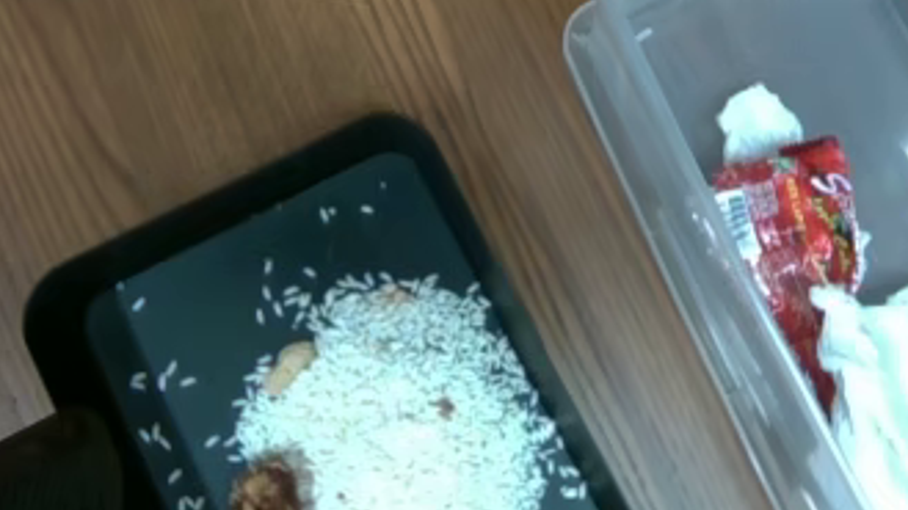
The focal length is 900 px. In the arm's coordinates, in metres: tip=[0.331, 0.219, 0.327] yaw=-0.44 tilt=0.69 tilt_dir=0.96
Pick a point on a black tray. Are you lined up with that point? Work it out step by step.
Black tray: at (150, 304)
Spot straight below the gripper: (444, 372)
Gap right in the image ≈ -0.133 m
Gap up in the image ≈ 0.028 m
Image right, in the arm's axes = (cos(yaw), sin(yaw)) = (cos(-0.44), sin(-0.44)) = (0.905, -0.426)
Image up, in the arm's axes = (-sin(yaw), cos(yaw)) = (0.426, 0.905)
Move = gap right · image right + gap up · image up = -0.133 · (0.905, -0.426) + 0.028 · (0.426, 0.905) = (-0.108, 0.082) m
Target = tip + move = (0.331, 0.219) + (-0.108, 0.082) = (0.223, 0.301) m
Distance to move = √((-0.108)² + 0.082²) = 0.136 m
Lined up (within 0.02 m)? 0.136 ≥ 0.02, so no
